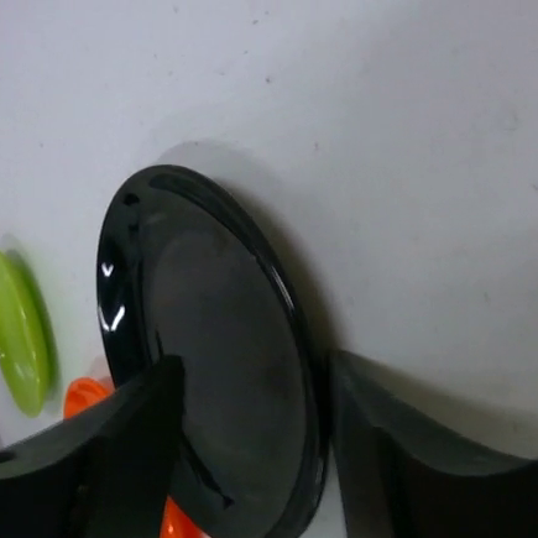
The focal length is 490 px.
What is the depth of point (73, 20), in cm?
23.0
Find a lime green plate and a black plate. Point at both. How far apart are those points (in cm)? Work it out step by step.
Lime green plate: at (11, 302), depth: about 40.4 cm
Black plate: at (194, 290), depth: about 18.5 cm
Difference across the image: about 18.8 cm
Depth difference = 40.4 - 18.5 = 21.9 cm
Distance = sqrt(difference across the image^2 + depth difference^2) = sqrt(18.8^2 + 21.9^2) = 28.9 cm
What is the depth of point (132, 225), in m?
0.20
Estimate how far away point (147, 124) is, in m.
0.20
